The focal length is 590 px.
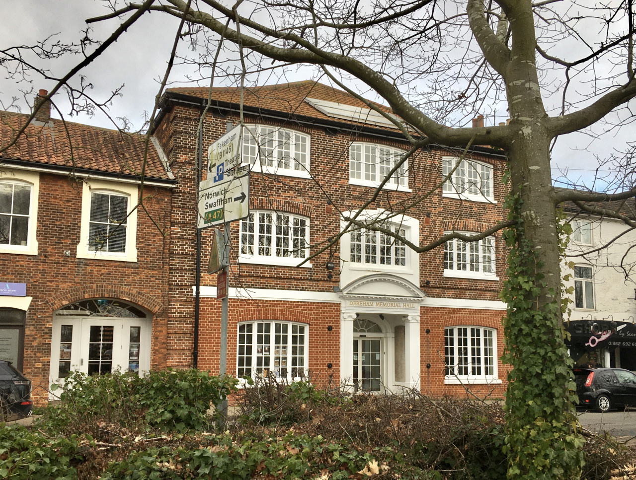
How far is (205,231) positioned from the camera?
58.6ft

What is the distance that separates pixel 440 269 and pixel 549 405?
51.5 feet

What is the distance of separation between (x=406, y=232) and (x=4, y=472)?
58.8 ft

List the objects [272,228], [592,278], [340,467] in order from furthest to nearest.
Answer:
[592,278] → [272,228] → [340,467]

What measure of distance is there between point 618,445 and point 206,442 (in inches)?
161

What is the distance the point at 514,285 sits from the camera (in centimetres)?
599

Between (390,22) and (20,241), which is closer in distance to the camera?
(390,22)

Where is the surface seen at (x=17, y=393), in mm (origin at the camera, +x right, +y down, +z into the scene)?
(-6362, 3252, 12539)

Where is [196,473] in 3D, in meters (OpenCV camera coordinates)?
(-0.89, 1.72, 4.35)

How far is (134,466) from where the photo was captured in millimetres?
4168

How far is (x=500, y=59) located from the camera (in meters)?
6.78

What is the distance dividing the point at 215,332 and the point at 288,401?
11.1 meters

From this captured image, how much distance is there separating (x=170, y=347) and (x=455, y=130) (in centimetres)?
1239

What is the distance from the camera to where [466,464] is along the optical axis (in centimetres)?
558

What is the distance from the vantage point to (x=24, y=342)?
15.1 m

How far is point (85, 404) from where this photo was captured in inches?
246

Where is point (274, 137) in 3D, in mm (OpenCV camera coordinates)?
(-1430, -3382, 19469)

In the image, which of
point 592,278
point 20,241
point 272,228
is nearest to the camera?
point 20,241

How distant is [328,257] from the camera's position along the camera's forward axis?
62.2ft

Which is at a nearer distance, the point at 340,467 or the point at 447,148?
the point at 340,467

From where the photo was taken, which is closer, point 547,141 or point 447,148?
point 547,141

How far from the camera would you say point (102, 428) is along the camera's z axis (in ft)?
16.8

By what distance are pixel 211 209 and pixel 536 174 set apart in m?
3.67
